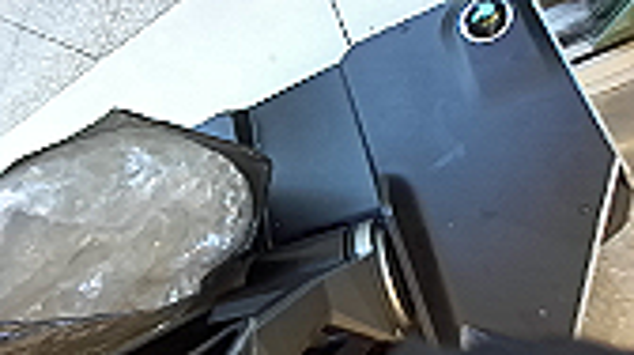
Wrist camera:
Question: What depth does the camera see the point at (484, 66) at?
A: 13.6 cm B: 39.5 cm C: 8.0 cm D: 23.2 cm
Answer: B

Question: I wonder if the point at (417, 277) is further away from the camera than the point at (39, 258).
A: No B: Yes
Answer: B

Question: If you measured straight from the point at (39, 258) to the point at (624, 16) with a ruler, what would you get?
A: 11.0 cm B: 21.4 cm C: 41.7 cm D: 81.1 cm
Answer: D

